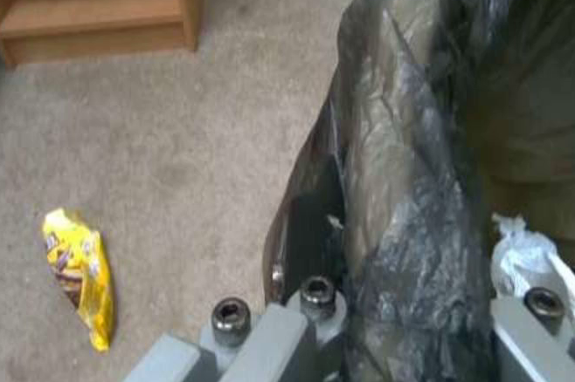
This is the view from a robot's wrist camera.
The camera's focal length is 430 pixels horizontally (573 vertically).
Is the yellow snack wrapper more than 5 inches in width? no
